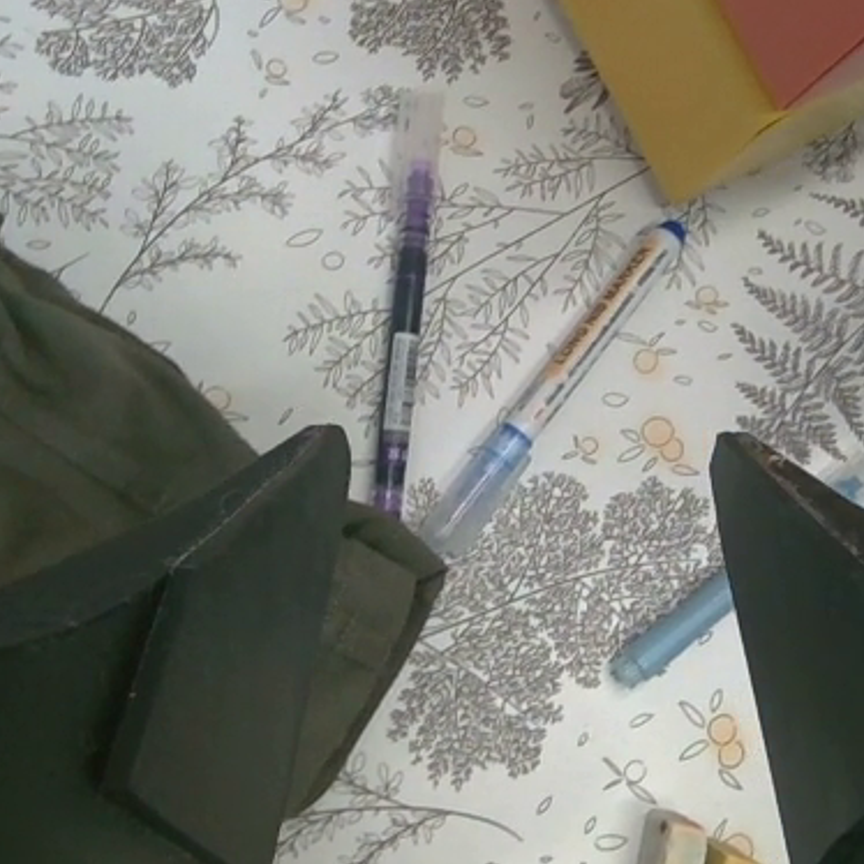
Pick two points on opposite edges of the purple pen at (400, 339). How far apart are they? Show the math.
Real size ≈ 13.6 cm
Endpoints: (386, 510), (421, 91)
Size in the image = sqrt((421 - 386)^2 + (510 - 91)^2) = 420 px
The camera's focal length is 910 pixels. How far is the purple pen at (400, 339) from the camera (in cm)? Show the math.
Distance from the camera = focal length * real size / size in the image = 910 * 13.6 / 420 = 29.5 cm
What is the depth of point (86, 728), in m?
0.07
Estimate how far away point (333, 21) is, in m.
0.30
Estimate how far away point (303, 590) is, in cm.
12.4
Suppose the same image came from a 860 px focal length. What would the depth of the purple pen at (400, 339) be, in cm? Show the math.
Distance from the camera = focal length * real size / size in the image = 860 * 13.6 / 420 = 27.8 cm
